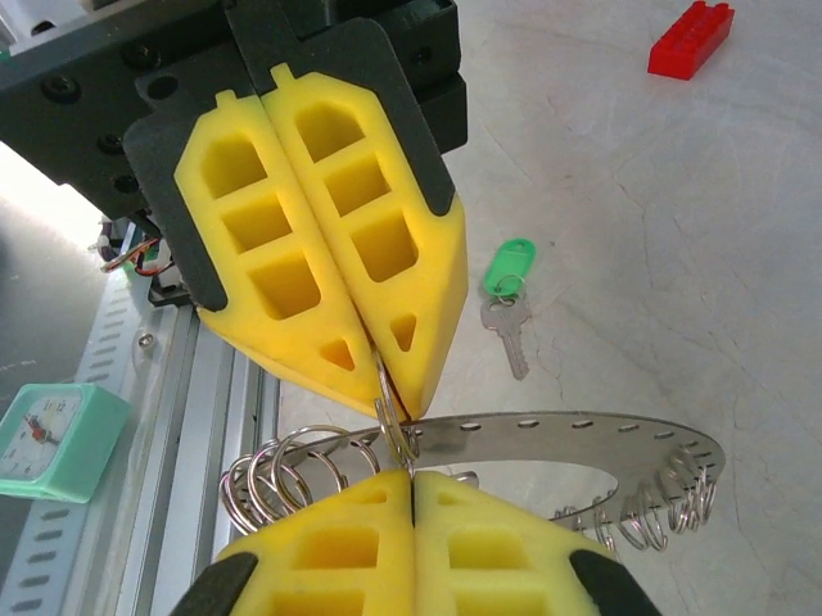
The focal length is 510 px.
Input: How far is the key beyond where the jaws currently end, along the gripper axis in cm? Number only.
Output: 18.9
Input: teleop check: sideways distance from claw to the key in cm?
Output: right: 5.4
